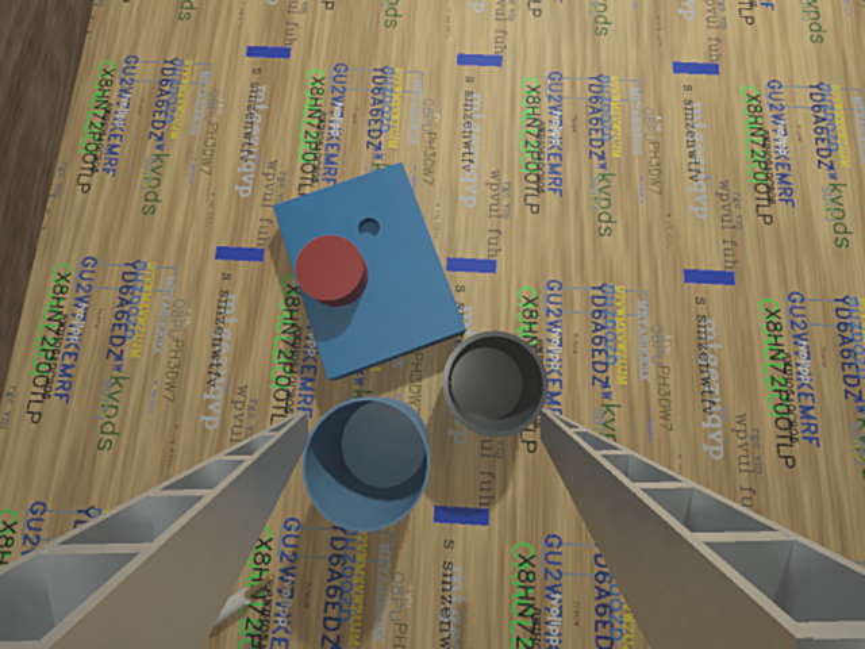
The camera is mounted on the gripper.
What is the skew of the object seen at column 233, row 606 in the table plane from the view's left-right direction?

34 deg

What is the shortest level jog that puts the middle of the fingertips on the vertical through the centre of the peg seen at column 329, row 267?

4in

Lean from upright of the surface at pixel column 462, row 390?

90 deg

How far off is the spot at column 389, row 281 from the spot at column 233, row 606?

8in

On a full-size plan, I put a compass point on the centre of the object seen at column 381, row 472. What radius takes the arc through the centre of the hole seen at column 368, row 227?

5in

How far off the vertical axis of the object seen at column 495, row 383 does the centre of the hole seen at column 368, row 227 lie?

5in

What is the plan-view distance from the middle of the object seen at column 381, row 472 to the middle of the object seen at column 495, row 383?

3in

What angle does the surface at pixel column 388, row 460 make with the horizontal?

0 deg

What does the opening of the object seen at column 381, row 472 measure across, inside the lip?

2in

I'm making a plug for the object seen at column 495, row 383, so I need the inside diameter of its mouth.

2in

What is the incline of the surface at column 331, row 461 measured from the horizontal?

88 deg

